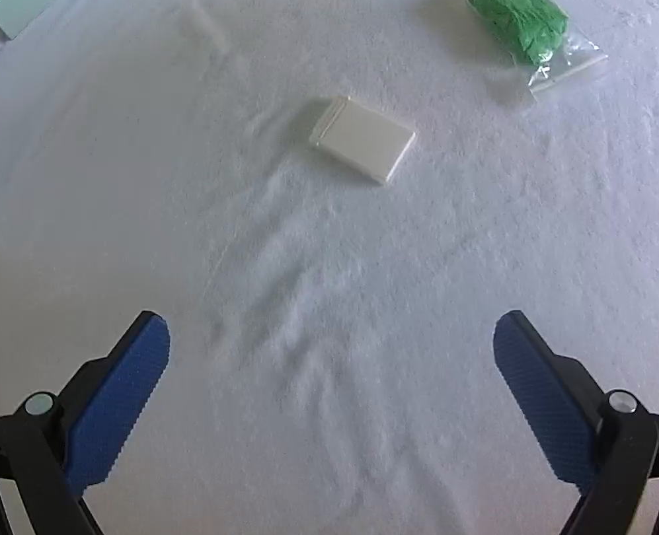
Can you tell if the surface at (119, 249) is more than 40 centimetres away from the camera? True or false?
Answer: False
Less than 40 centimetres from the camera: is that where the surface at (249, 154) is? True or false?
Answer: True
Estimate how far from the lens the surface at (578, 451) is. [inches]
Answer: ~2.7 inches
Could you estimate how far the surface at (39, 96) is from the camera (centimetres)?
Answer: ~23.6 centimetres
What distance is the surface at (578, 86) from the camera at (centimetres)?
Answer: ~17.5 centimetres
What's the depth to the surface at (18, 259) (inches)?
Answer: ~8.1 inches
